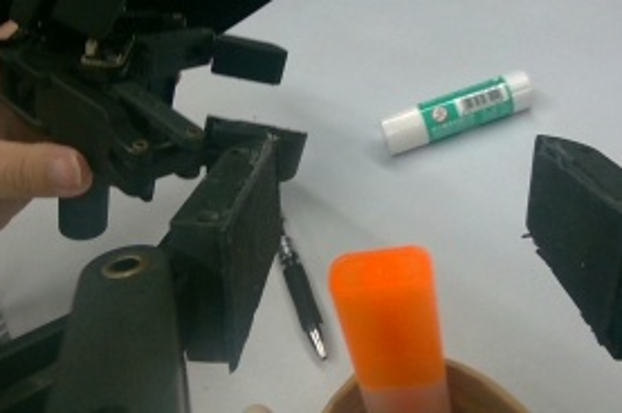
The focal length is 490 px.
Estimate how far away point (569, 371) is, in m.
0.20
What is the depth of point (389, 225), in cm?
27.8
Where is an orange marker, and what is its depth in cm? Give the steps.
Location: (389, 322)
Edges: (346, 340), (439, 326)
Span in pixels = √((439 - 346)² + (340 - 326)²) = 94 px
Physical span ≈ 2.3 cm
Depth = focal length × physical span / span in pixels = 490 × 2.3 / 94 = 12.0 cm
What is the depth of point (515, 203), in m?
0.27
